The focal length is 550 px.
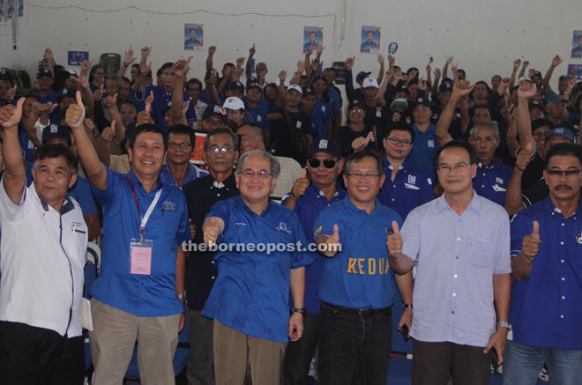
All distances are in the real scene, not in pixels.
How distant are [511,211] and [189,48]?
957 centimetres

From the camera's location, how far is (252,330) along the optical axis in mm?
2818

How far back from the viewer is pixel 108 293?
9.60 feet

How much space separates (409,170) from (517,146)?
1690mm

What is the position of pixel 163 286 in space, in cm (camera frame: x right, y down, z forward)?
(-69, 51, 299)

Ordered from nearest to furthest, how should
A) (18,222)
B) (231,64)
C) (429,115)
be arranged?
(18,222) → (429,115) → (231,64)

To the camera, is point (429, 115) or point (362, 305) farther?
point (429, 115)

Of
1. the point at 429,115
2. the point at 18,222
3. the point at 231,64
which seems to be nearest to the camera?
the point at 18,222

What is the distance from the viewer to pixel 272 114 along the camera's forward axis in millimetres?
7457

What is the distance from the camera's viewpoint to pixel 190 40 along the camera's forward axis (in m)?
12.0

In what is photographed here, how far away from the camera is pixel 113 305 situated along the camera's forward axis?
291cm

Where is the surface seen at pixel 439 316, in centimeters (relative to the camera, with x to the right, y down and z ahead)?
(79, 66, 293)

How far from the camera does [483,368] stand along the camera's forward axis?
2.91 metres

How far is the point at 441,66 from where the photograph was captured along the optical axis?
39.1 feet

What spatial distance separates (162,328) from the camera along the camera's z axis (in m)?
2.98

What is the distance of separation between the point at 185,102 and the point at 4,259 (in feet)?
12.3

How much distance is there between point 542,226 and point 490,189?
4.45 feet

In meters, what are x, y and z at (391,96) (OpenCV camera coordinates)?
(1.71, -1.63, 9.29)

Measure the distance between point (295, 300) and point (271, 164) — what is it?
2.52 feet

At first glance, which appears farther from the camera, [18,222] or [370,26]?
[370,26]

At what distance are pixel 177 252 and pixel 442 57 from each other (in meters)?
10.1

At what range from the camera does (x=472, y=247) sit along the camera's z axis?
292 centimetres

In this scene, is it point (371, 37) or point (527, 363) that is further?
point (371, 37)
